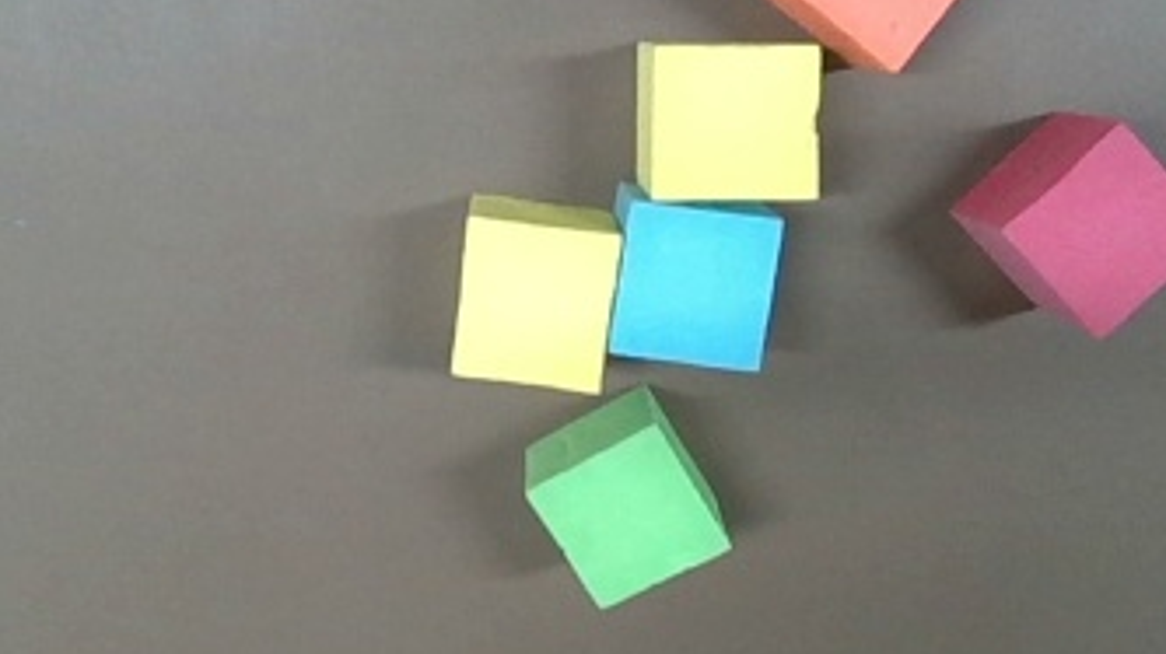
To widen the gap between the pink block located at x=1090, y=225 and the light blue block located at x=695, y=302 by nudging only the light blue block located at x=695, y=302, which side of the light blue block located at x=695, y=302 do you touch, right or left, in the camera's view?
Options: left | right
right
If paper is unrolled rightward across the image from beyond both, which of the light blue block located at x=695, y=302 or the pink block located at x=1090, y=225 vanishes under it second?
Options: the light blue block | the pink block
the pink block
